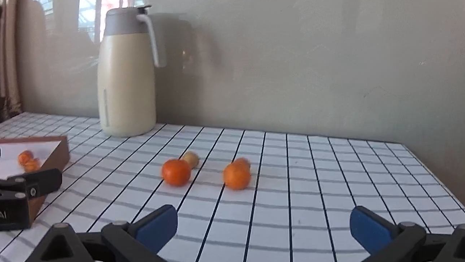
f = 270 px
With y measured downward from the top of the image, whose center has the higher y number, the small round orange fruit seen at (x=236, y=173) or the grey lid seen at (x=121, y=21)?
The small round orange fruit
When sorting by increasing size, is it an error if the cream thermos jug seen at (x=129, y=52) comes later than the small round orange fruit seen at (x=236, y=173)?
No
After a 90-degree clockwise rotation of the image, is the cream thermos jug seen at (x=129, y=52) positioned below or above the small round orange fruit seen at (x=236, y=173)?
Above
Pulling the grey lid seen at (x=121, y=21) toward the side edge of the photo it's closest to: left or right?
Left
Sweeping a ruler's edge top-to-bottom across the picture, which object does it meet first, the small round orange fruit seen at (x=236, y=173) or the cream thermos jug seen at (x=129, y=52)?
The cream thermos jug
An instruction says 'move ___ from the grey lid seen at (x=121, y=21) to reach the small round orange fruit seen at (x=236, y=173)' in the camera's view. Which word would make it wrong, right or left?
Left
